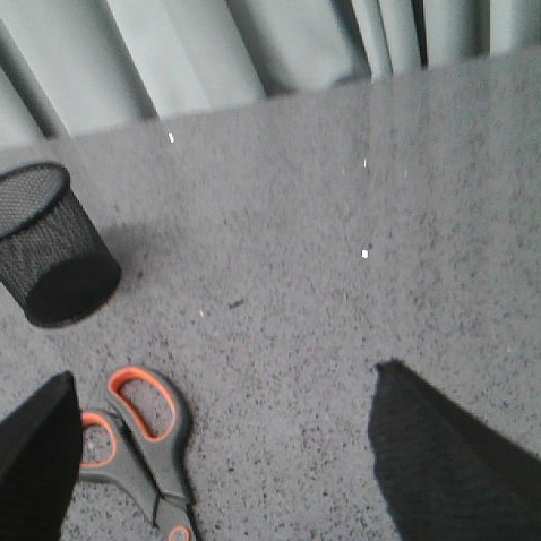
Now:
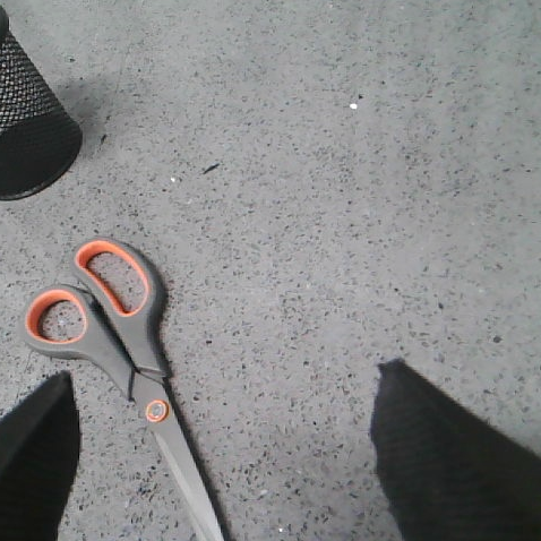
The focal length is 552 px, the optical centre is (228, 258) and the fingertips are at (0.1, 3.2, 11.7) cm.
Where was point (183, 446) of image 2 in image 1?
out of view
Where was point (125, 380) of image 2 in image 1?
[149, 506]
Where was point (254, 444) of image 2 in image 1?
out of view
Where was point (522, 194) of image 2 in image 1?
[521, 337]
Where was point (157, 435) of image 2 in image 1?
out of view
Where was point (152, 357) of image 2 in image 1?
[176, 482]
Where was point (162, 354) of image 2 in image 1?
[186, 481]
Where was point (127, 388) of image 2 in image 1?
[151, 514]
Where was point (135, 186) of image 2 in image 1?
[166, 318]
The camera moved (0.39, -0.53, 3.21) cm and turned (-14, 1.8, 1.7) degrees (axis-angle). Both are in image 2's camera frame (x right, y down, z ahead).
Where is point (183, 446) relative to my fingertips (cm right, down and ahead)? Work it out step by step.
In image 1: out of view, so can't triangulate
Depth ≈ 25.2 cm
Right of the camera = (x - centre x) * depth / focal length = (183 - 228) * 25.2 / 552 = -2.1 cm
Down from the camera = (y - centre y) * depth / focal length = (446 - 258) * 25.2 / 552 = 8.6 cm
From the fingertips = (right, down, depth) - fingertips = (-2.1, 8.6, 25.2) - (0.1, 3.2, 11.7) = (-2.2, 5.4, 13.5) cm
Between the fingers? no
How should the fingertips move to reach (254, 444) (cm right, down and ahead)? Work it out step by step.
In image 1: out of view, so can't triangulate
Depth ≈ 25.0 cm
Right of the camera = (x - centre x) * depth / focal length = (254 - 228) * 25.0 / 552 = 1.2 cm
Down from the camera = (y - centre y) * depth / focal length = (444 - 258) * 25.0 / 552 = 8.4 cm
From the fingertips = (right, down, depth) - fingertips = (1.2, 8.4, 25.0) - (0.1, 3.2, 11.7) = (1.1, 5.2, 13.3) cm
Between the fingers? no
